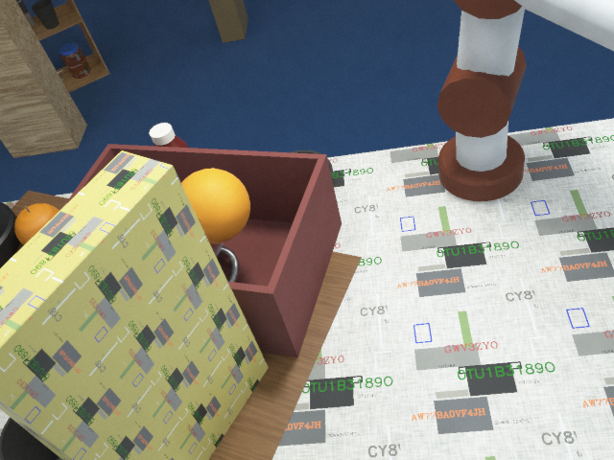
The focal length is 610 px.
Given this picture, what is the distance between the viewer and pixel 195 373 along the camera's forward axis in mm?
556

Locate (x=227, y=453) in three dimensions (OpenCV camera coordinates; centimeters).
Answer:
(-7.9, 22.5, 61.8)

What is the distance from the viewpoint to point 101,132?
239.4 cm

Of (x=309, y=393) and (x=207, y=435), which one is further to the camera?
(x=309, y=393)

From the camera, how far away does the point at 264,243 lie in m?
0.80

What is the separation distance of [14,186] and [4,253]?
156.0 cm

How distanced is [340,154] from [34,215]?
1.32 metres

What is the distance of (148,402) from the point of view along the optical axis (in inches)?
19.99

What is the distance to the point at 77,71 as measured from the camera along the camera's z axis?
104.80 inches

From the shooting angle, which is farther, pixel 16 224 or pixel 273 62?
pixel 273 62

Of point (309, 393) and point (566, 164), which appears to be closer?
point (309, 393)

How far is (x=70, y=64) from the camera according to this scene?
8.652 ft

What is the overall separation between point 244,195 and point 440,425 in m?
0.31

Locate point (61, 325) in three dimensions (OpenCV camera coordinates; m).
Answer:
(-0.161, 0.063, 0.407)

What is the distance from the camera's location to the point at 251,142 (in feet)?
7.13

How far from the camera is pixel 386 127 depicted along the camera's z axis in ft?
6.84

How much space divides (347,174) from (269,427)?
0.38 m
